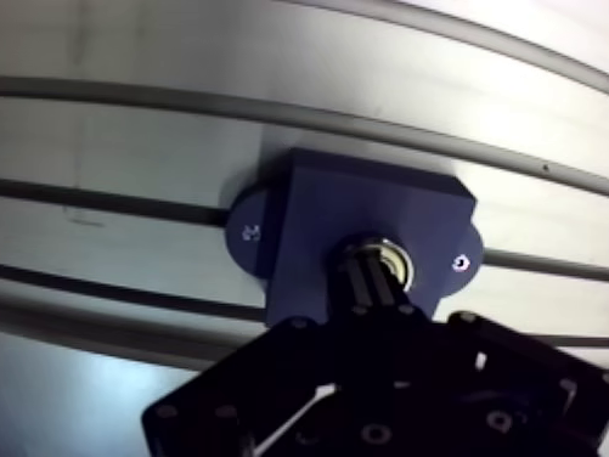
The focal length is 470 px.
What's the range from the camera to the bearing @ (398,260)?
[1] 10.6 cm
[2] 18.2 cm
2
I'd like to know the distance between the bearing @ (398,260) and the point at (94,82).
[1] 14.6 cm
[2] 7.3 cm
1
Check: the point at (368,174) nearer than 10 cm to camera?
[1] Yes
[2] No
2
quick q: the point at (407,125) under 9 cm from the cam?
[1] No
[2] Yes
1
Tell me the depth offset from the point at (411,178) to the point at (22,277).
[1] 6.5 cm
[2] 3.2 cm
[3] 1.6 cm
2
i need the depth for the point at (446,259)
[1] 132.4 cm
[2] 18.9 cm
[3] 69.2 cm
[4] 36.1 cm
2
